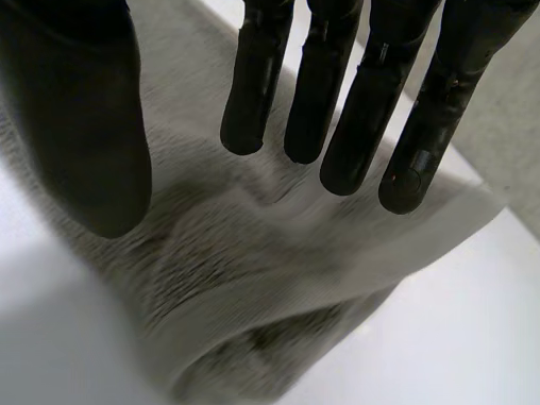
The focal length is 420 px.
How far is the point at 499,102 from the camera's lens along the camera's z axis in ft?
1.979

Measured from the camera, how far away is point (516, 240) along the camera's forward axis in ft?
1.826

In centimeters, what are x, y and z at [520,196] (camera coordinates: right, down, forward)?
(37.1, -0.9, 61.9)

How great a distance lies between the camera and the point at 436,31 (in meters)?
0.624

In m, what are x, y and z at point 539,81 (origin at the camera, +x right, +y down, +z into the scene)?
(0.366, -0.164, 0.570)

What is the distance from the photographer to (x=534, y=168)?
599mm

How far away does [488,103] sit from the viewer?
61.1 cm

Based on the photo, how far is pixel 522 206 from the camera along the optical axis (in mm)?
621

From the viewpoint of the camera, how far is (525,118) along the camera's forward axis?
59.0 centimetres

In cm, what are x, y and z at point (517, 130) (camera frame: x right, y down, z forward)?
(35.3, -10.3, 59.9)

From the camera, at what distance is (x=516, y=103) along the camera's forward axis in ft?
1.942

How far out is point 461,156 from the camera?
64.7cm
